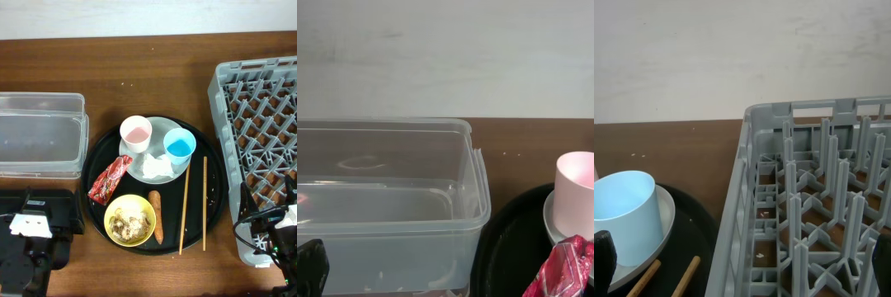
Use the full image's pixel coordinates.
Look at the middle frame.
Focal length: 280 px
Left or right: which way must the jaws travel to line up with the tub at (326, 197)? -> Left
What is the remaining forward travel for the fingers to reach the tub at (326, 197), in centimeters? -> About 22.9 cm
